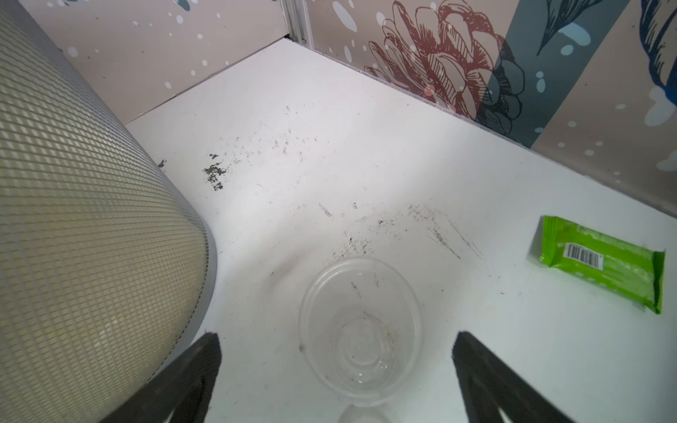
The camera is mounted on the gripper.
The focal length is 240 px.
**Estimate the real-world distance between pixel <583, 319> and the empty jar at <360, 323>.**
17.8 cm.

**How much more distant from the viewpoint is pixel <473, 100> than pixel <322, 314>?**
15.1 cm.

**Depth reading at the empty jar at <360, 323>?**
20.5 cm.

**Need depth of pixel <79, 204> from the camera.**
12.9 cm.

